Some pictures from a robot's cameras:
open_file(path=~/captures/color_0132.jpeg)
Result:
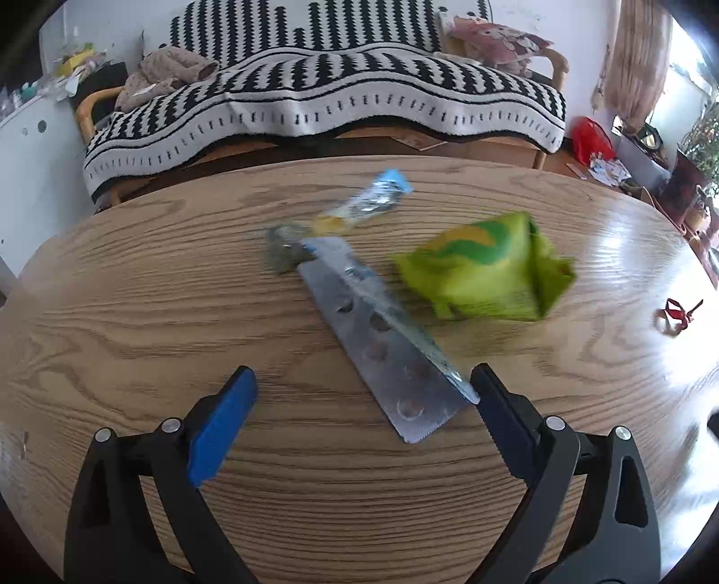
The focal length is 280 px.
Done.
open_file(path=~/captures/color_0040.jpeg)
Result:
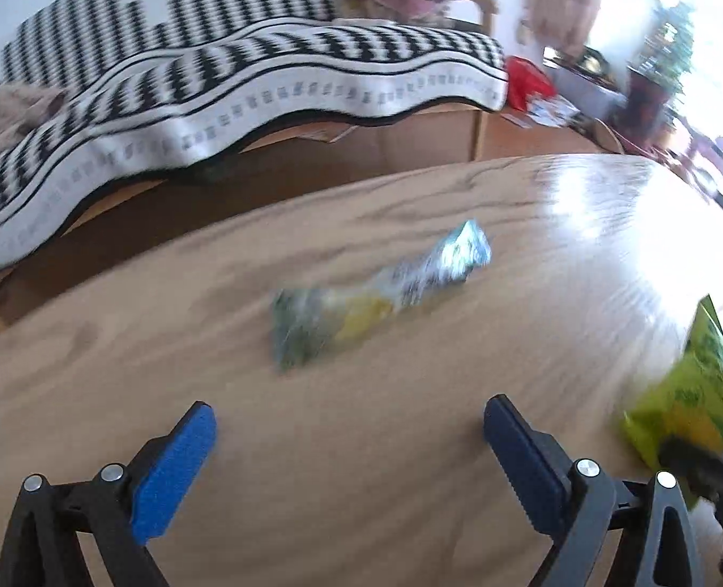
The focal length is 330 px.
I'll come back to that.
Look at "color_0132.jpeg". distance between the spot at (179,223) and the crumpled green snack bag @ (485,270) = 8.8 inches
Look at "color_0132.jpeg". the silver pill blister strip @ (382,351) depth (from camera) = 5.0 inches
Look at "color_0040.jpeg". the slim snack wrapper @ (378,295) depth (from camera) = 4.9 inches
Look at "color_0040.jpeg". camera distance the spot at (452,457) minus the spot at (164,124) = -13.4 inches
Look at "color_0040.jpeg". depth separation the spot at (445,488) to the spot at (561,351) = 1.3 inches
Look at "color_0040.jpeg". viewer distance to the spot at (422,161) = 44.7 inches
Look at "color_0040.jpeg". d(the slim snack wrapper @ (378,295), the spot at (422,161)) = 45.1 inches
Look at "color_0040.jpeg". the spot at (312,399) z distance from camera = 4.7 inches
